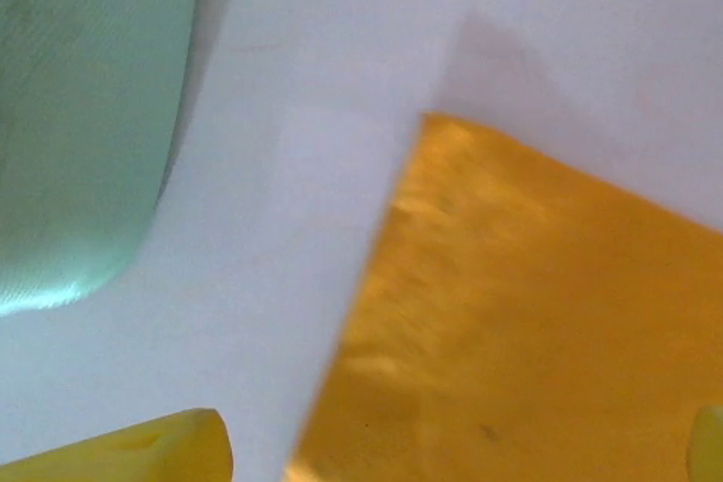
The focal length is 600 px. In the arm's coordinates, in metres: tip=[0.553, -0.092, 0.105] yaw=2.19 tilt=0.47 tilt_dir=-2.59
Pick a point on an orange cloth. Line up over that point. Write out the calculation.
Orange cloth: at (546, 325)
Where the gripper would land: (447, 342)
Offset right in the image ≈ 0.029 m
Offset up in the image ≈ 0.004 m
Image right, in the arm's axes = (cos(yaw), sin(yaw)) = (cos(2.19), sin(2.19)) = (-0.580, 0.814)
Image up, in the arm's axes = (-sin(yaw), cos(yaw)) = (-0.814, -0.580)
Move = offset right × image right + offset up × image up = 0.029 × (-0.580, 0.814) + 0.004 × (-0.814, -0.580) = (-0.020, 0.021) m
New position = tip + move = (0.553, -0.092) + (-0.020, 0.021) = (0.533, -0.071) m
Length of the move = √((-0.020)² + 0.021²) = 0.029 m
Lined up before the move (within 0.02 m)? 0.029 ≥ 0.02, so no
